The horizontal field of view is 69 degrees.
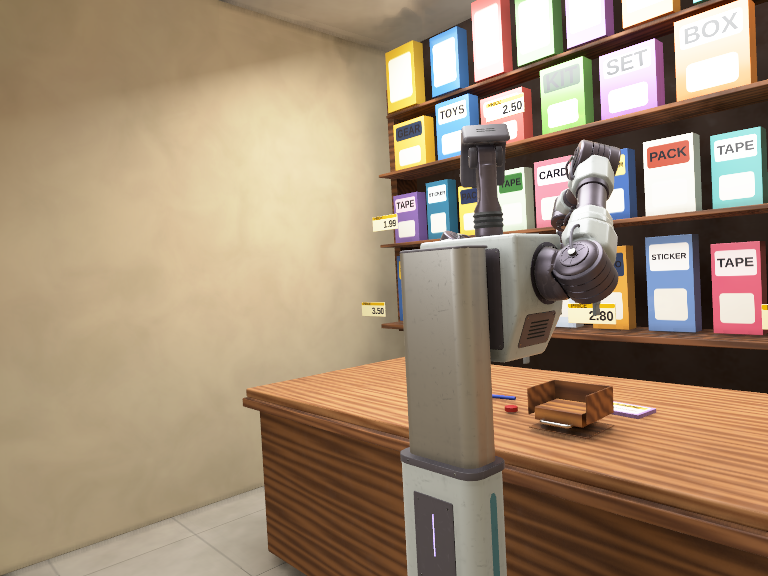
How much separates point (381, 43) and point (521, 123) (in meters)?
1.605

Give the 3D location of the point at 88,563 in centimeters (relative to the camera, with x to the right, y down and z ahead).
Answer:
(-139.4, 130.0, 263.0)

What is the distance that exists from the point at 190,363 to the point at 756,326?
9.135ft

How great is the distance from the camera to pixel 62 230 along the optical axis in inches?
108.24

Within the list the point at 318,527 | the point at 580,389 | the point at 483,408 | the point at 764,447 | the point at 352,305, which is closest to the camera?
the point at 483,408

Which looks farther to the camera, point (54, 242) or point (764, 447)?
point (54, 242)

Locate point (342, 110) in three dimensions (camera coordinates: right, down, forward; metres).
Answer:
(-0.295, -1.260, 3.956)

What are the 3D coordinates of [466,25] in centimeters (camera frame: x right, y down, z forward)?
(55.9, -177.9, 377.8)

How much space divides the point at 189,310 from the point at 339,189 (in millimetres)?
1367

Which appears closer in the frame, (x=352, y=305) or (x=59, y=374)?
(x=59, y=374)

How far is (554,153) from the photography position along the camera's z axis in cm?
335.5

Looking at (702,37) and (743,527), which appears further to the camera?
(702,37)

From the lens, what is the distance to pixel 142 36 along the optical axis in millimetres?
3025

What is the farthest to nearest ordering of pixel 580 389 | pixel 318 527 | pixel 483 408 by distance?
pixel 318 527 → pixel 580 389 → pixel 483 408

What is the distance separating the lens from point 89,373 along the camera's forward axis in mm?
2822

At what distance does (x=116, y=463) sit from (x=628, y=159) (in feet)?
9.715

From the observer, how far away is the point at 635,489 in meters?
1.248

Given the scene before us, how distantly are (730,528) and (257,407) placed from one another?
71.83 inches

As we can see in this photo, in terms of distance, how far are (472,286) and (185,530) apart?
8.441 ft

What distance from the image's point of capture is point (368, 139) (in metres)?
4.118

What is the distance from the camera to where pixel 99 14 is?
2.879 metres

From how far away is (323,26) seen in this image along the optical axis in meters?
3.755

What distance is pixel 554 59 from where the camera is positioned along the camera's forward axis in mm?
2867
